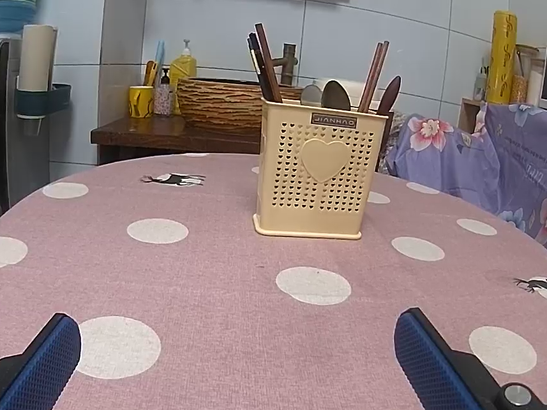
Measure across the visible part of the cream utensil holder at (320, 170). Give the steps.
Physical span ≈ 13.5 cm
Edges: (259, 167), (372, 179)
Apparent span = sqrt((372 - 259)^2 + (179 - 167)^2) = 114 px
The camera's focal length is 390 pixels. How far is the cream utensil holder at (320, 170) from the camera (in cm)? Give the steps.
Distance from the camera = focal length * physical span / apparent span = 390 * 13.5 / 114 = 46.2 cm
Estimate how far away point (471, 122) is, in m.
1.330
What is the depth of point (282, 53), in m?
1.366
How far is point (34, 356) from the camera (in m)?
0.079
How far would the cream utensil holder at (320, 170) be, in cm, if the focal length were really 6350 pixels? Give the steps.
Distance from the camera = focal length * physical span / apparent span = 6350 * 13.5 / 114 = 752.0 cm
